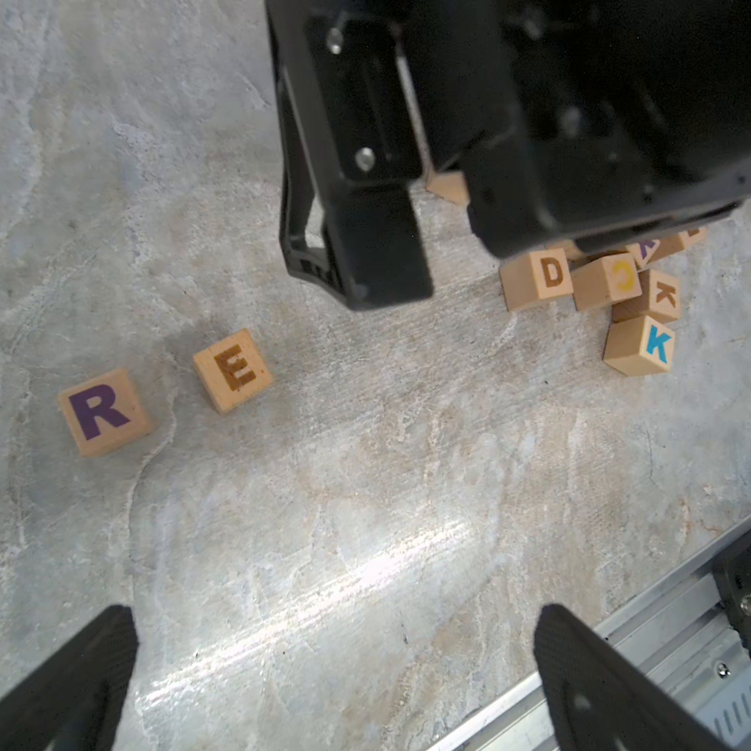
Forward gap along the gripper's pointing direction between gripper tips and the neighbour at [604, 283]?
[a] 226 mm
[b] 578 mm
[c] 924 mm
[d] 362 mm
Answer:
a
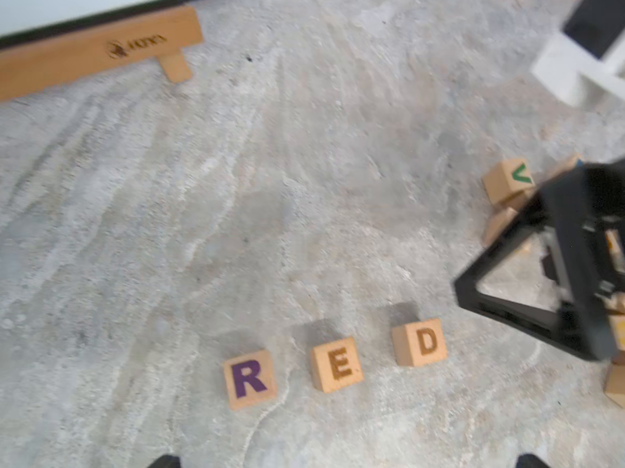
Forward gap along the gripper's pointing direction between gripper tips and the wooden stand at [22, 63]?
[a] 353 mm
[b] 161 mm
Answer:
b
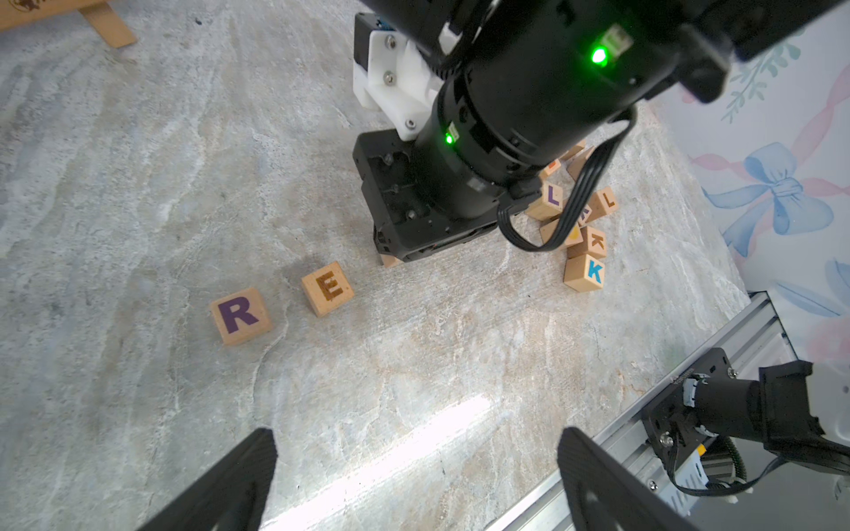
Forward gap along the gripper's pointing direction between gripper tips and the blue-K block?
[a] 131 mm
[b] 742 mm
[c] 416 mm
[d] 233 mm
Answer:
d
